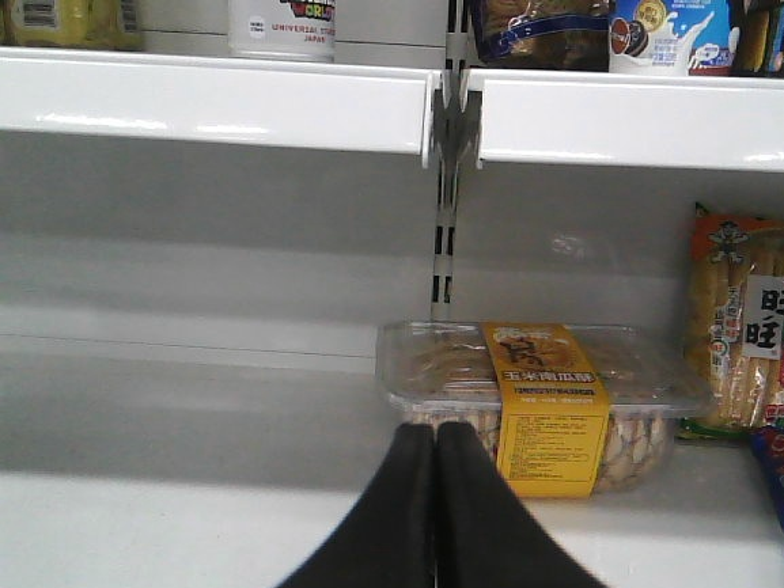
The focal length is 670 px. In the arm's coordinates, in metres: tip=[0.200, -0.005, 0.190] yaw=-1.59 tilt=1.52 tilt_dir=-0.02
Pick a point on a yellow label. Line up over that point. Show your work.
Yellow label: at (544, 409)
Where the gripper would land: below the image
Error right in the image ≈ 0.087 m
Error up in the image ≈ 0.281 m
Image right, in the arm's axes = (cos(yaw), sin(yaw)) = (cos(-1.59), sin(-1.59)) = (-0.019, -1.000)
Image up, in the arm's axes = (-sin(yaw), cos(yaw)) = (1.000, -0.019)
Move = error right * image right + error up * image up = 0.087 * (-0.019, -1.000) + 0.281 * (1.000, -0.019) = (0.279, -0.092) m
New position = tip + move = (0.200, -0.005) + (0.279, -0.092) = (0.479, -0.097) m
Length of the move = sqrt(0.279^2 + (-0.092)^2) = 0.294 m
Lined up already (within 0.02 m)? 0.294 >= 0.02, so no
